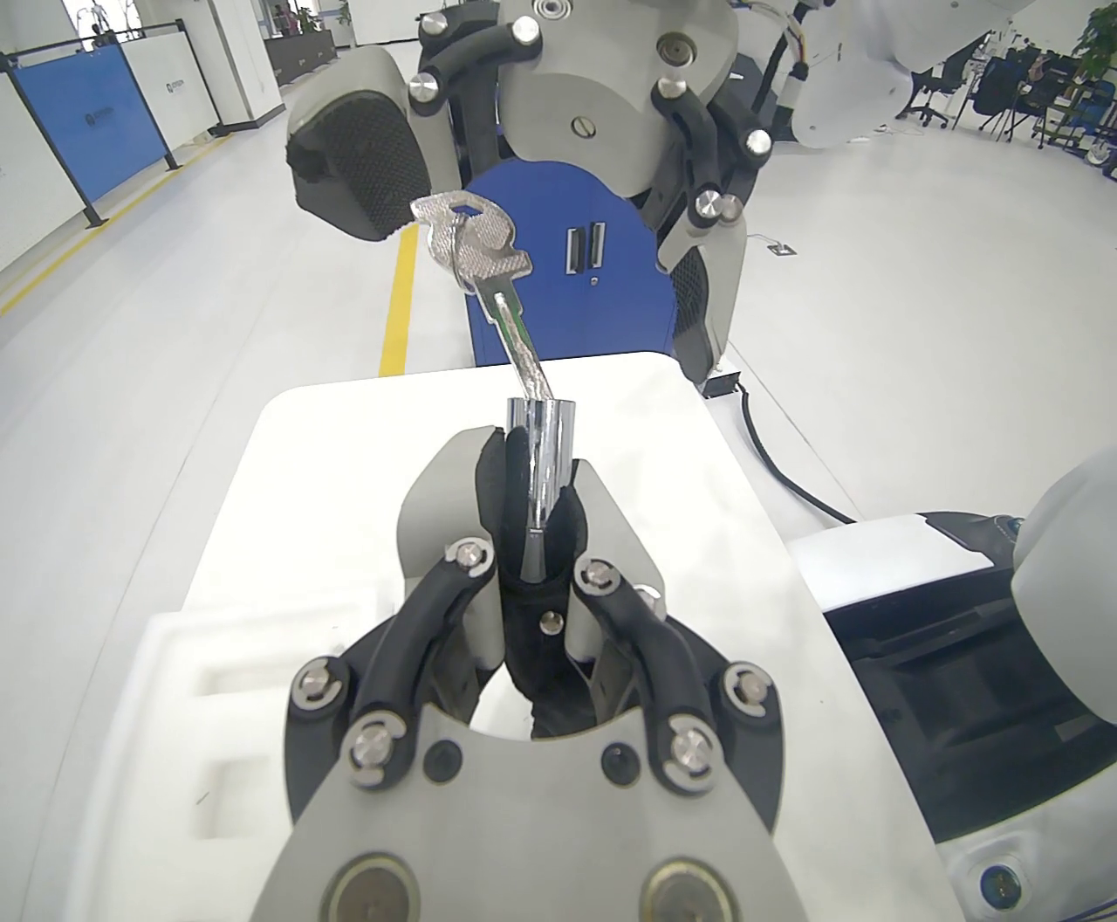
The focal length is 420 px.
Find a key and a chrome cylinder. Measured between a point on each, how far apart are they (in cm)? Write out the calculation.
Key: pixel (471, 241), depth ≈ 11.6 cm
Chrome cylinder: pixel (548, 421), depth ≈ 11.3 cm
Difference in the image plane ≈ 5.5 cm
Depth difference = 11.6 - 11.3 = 0.3 cm
Straight-line distance = √(difference in the image plane² + depth difference²) = √(5.5² + 0.3²) = 5.5 cm
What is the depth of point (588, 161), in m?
0.143
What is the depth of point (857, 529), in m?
0.725
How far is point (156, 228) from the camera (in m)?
2.663
